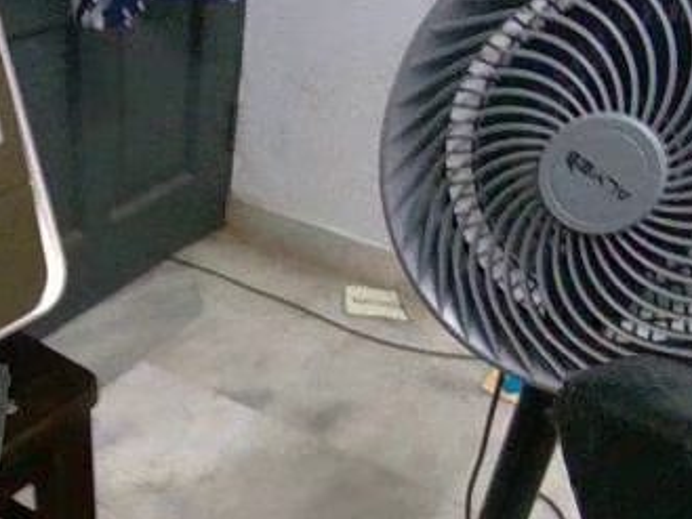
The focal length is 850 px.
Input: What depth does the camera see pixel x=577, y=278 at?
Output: 51.2 cm
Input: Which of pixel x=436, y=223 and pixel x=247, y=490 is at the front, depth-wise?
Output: pixel x=436, y=223
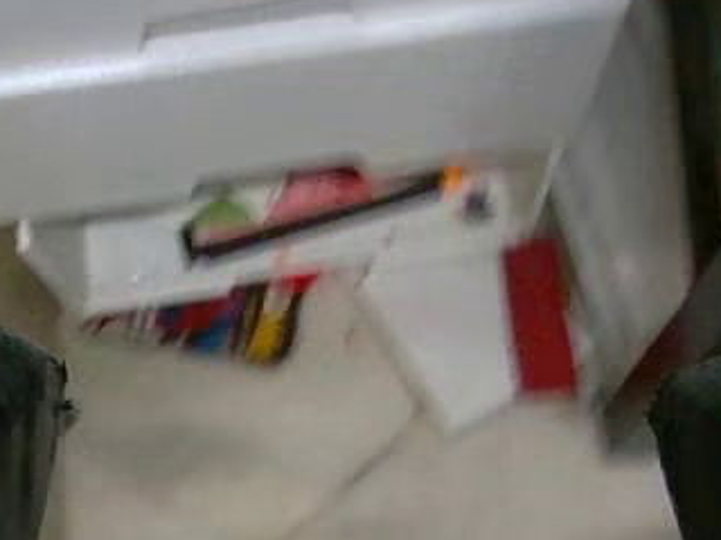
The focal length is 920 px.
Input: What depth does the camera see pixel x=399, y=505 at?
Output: 71.0 cm
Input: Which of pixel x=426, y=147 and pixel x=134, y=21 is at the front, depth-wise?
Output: pixel x=134, y=21
